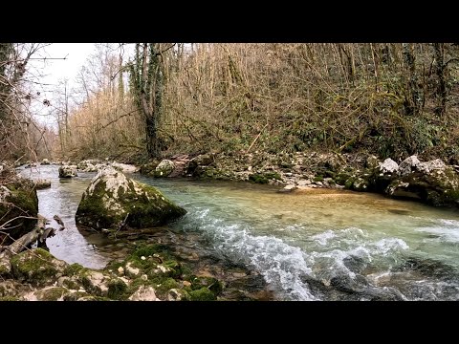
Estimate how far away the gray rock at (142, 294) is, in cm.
348.4
